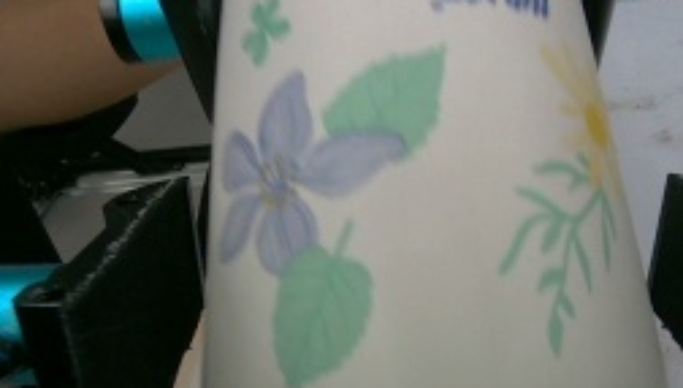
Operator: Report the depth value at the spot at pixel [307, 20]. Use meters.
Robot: 0.076 metres, roughly.
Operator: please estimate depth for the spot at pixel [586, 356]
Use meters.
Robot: About 0.067 metres from the camera.
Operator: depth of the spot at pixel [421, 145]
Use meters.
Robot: Somewhere near 0.069 metres.
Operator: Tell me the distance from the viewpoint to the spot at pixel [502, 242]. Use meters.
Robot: It's 0.067 metres away.
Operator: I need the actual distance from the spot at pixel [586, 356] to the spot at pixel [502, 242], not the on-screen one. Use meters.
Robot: It's about 0.017 metres.
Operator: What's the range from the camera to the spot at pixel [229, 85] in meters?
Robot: 0.082 metres.
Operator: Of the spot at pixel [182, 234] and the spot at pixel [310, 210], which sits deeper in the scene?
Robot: The spot at pixel [182, 234] is farther.
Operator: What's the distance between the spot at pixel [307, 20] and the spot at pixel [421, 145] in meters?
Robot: 0.022 metres or so.
